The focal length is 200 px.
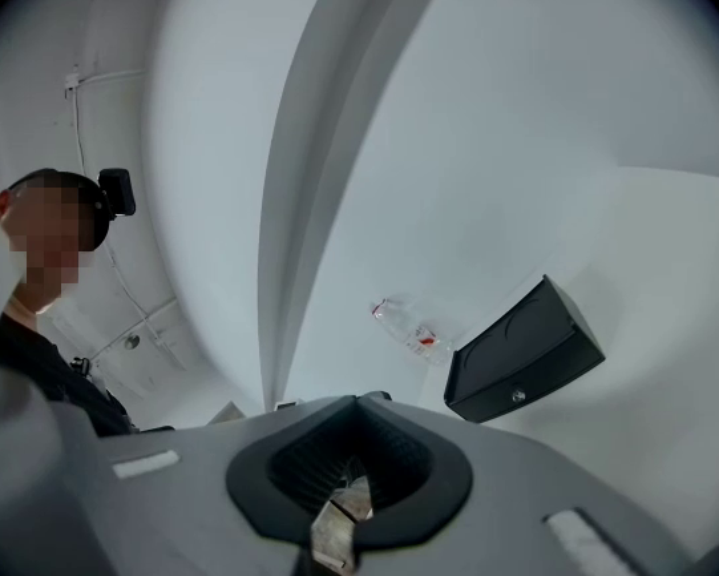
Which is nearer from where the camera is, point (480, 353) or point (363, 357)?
point (480, 353)

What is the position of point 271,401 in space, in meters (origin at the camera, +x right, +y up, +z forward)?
(-0.957, -1.225, 1.889)

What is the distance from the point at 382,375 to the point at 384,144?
874 millimetres

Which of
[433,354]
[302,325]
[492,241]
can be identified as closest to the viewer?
[492,241]

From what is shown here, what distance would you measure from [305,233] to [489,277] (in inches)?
23.66

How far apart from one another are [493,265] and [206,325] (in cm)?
190.5

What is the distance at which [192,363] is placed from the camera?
2.244 meters

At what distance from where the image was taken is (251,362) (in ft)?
3.955

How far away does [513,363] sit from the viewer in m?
0.229

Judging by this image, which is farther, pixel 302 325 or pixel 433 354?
pixel 302 325

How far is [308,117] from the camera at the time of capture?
0.438 meters

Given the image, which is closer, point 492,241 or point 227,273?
point 492,241

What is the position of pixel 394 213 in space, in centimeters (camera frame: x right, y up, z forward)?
(9.3, 20.2, 52.6)

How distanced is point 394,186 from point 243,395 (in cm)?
289.4

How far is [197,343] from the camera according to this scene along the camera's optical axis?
2.178 metres

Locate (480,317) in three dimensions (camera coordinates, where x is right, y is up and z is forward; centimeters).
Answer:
(35.6, -8.3, 53.7)

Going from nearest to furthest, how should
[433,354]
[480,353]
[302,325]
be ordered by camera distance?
[480,353] → [433,354] → [302,325]

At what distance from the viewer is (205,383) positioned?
2.199 meters

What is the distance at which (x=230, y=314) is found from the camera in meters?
0.999

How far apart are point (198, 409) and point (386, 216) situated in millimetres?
3221

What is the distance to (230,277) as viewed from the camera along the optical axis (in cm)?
79.6

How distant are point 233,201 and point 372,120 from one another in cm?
48.4

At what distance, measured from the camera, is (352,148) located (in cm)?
48.3
